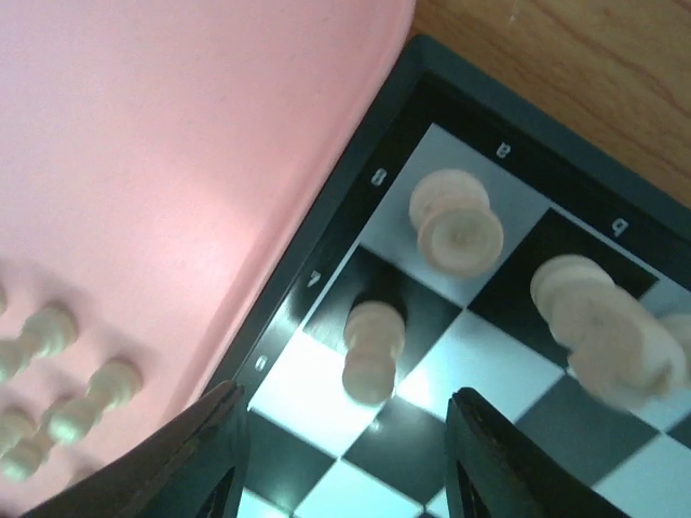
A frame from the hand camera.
tip-to-pink tray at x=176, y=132 offset	0.049 m left, 0.053 m up and 0.049 m forward
end effector lateral offset to the board at x=332, y=455	0.006 m left
the board at x=332, y=455 forward separation from the fingertips along the gripper's axis	0.020 m
